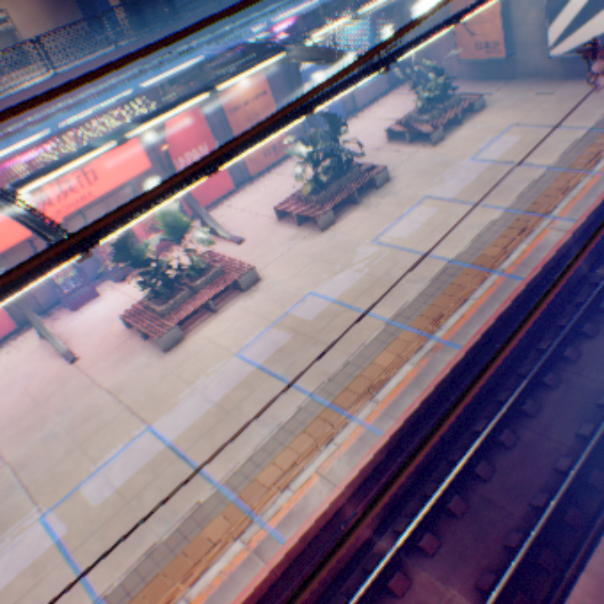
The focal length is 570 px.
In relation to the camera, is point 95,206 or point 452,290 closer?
point 452,290

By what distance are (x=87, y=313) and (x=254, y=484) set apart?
38.1ft

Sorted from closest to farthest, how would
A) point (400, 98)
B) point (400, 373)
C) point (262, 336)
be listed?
1. point (400, 373)
2. point (262, 336)
3. point (400, 98)

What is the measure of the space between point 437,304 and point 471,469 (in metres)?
4.67

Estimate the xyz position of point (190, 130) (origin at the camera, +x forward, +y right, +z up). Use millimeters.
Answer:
(23752, -4479, 7079)

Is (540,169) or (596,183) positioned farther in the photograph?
(540,169)

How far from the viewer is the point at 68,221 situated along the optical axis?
71.1ft

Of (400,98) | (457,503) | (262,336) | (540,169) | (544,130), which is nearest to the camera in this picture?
(457,503)

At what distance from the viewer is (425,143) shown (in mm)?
23937

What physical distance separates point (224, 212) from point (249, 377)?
11.2m

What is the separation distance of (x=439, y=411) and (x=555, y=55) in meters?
18.7

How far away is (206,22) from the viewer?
2.92 metres

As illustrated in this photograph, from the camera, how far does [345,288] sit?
1722 cm

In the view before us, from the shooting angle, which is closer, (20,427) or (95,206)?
(20,427)

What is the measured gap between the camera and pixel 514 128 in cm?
2228

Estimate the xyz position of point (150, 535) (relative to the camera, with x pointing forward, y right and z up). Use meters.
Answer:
(12.38, -3.14, -4.92)

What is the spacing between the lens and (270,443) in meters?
13.3

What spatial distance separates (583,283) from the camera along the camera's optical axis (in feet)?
52.6

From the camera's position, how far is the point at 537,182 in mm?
18553

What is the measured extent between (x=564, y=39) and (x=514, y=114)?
12.3ft

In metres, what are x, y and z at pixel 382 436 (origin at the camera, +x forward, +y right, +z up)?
(12.37, 1.81, -2.93)

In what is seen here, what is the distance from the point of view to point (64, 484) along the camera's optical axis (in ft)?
47.7

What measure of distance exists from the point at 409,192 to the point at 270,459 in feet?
39.1
